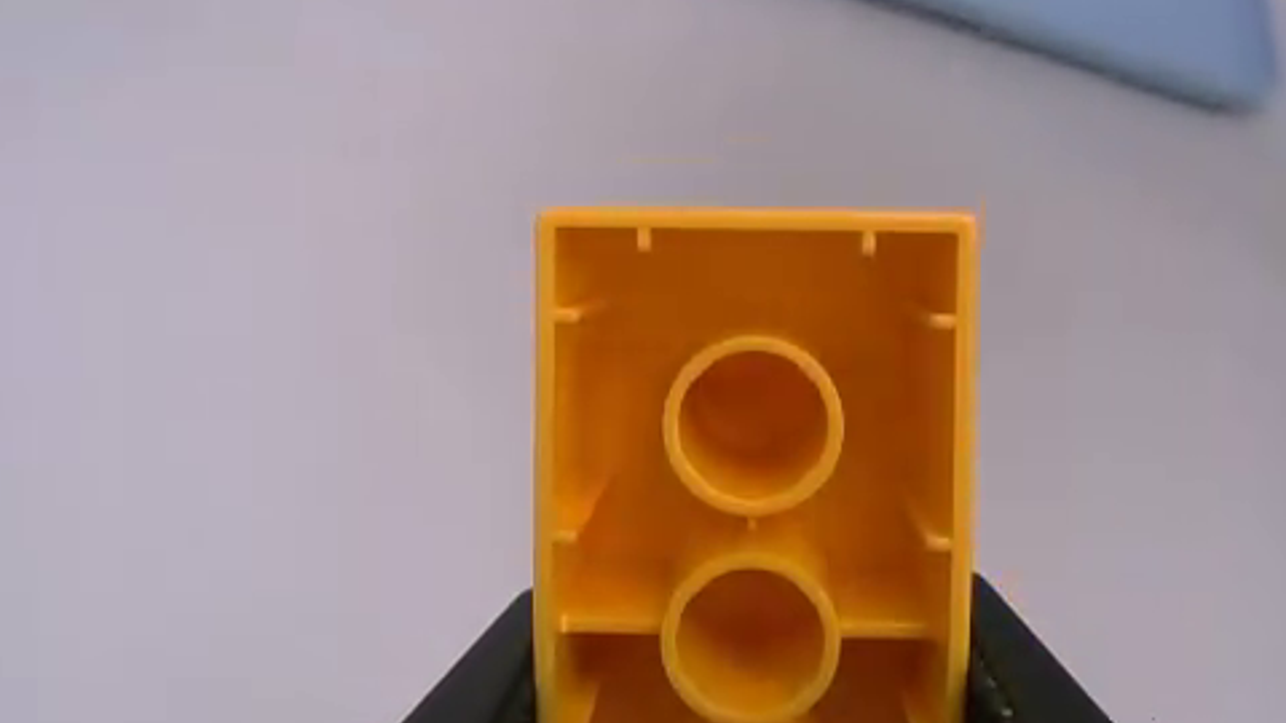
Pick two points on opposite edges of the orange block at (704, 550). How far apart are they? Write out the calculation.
Physical size: about 3.4 cm
Opposite edges: (534, 550), (971, 550)
Size in the image = 971 - 534 = 437 px
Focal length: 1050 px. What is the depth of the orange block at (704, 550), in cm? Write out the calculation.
Depth = focal length * physical size / size in the image = 1050 * 3.4 / 437 = 8.2 cm
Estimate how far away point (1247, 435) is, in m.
0.359
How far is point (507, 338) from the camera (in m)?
0.321
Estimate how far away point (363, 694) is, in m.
0.249
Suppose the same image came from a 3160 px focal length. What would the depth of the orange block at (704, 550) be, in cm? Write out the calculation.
Depth = focal length * physical size / size in the image = 3160 * 3.4 / 437 = 24.6 cm
